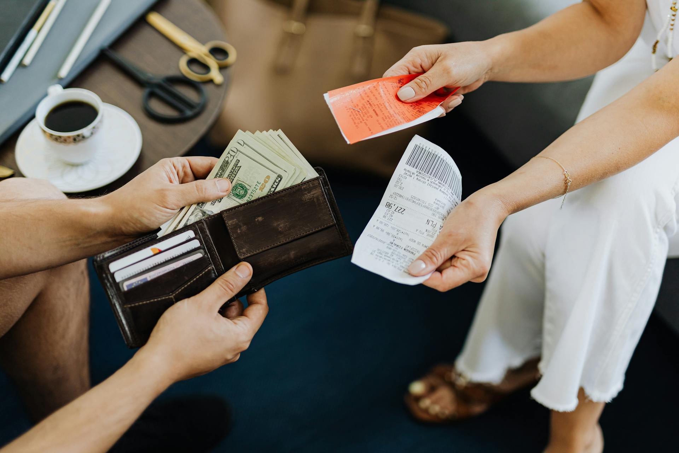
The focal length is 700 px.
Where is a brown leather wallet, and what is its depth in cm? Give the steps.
Location: (230, 243)
Endpoints: (112, 302), (338, 210)
Size in pixels = √((338 - 112)² + (302 - 210)²) = 244 px
Actual size ≈ 22.0 cm
Depth = focal length × actual size / size in pixels = 700 × 22.0 / 244 = 63.1 cm
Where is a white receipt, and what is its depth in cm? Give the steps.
Location: (409, 212)
Endpoints: (378, 274), (442, 149)
Size in pixels = √((442 - 378)² + (274 - 149)²) = 140 px
Actual size ≈ 13.0 cm
Depth = focal length × actual size / size in pixels = 700 × 13.0 / 140 = 65.0 cm
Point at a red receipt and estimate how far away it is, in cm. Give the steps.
Location: (380, 108)
Endpoints: (332, 112), (456, 90)
Size in pixels = √((456 - 332)² + (112 - 90)²) = 126 px
Actual size ≈ 11.8 cm
Depth = focal length × actual size / size in pixels = 700 × 11.8 / 126 = 65.6 cm
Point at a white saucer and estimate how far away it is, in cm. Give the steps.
Location: (91, 170)
Endpoints: (19, 167), (140, 144)
Size in pixels = √((140 - 19)² + (167 - 144)²) = 123 px
Actual size ≈ 12.2 cm
Depth = focal length × actual size / size in pixels = 700 × 12.2 / 123 = 69.4 cm
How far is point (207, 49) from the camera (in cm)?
79.5
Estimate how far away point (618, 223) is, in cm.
71.2
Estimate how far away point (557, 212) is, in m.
0.772
